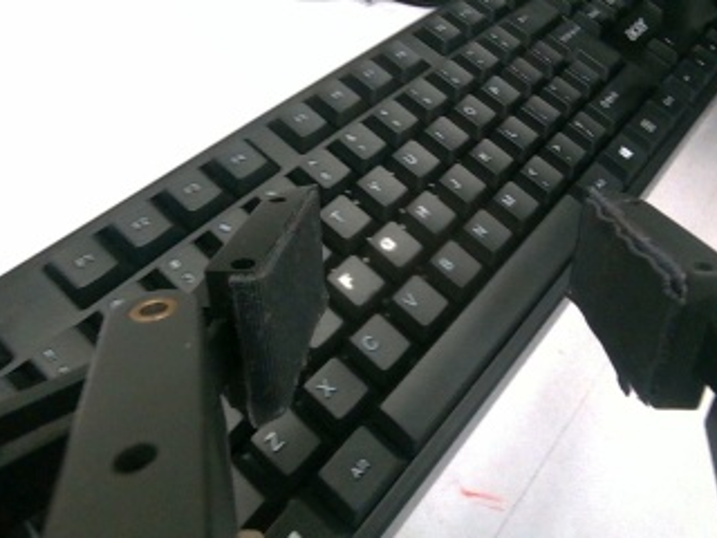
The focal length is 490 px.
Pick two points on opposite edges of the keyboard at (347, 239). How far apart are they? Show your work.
Physical size ≈ 13.1 cm
Edge pixels: (269, 112), (465, 429)
Size in the image = √((465 - 269)² + (429 - 112)²) = 373 px
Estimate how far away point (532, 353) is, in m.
0.174
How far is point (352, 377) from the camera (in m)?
0.140
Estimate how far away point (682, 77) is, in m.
0.239
